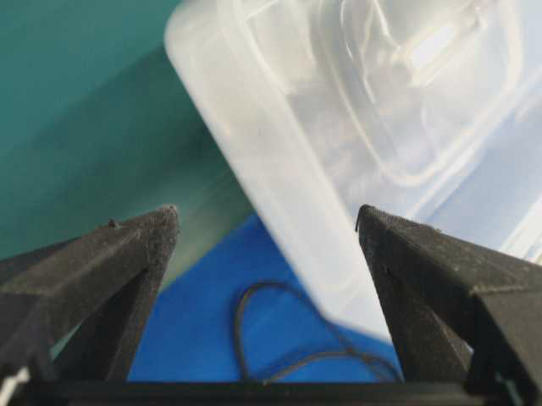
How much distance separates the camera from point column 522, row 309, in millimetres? 89
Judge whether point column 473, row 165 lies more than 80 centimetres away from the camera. no
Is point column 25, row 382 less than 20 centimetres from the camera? yes
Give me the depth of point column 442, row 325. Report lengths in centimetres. 12.9
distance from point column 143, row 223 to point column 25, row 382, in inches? 2.4
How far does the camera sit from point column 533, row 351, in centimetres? 8.7
